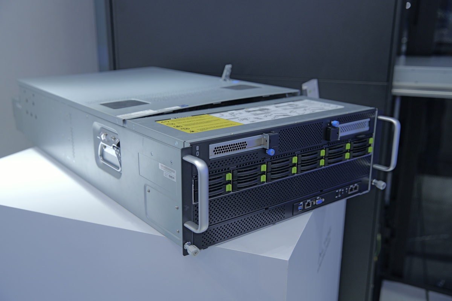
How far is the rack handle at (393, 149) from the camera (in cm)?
95.5
